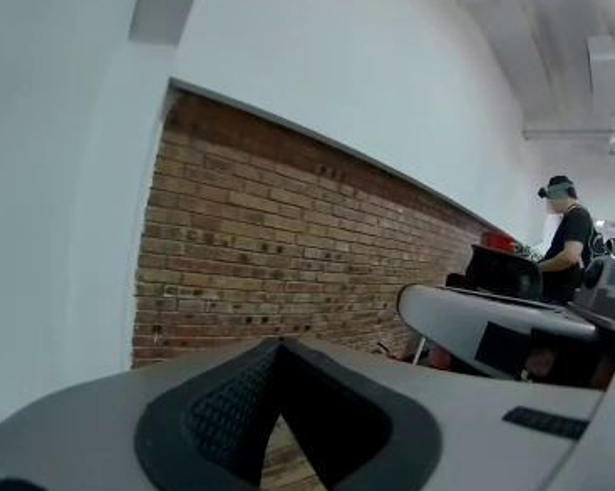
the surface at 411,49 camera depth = 1.141 meters
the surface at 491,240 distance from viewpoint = 1.763 meters
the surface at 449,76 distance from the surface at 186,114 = 1.684 meters
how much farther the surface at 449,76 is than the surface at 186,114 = 0.621 meters
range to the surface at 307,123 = 0.918 meters
